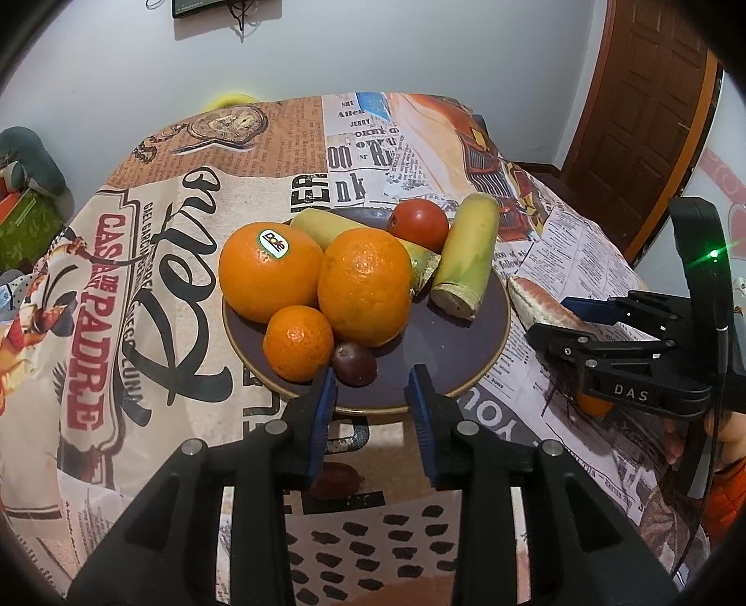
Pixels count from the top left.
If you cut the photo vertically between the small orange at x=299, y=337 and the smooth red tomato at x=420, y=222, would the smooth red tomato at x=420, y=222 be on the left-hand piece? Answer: no
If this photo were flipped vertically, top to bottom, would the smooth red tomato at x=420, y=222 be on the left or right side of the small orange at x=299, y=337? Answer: right
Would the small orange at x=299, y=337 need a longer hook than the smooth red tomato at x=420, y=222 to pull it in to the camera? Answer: no
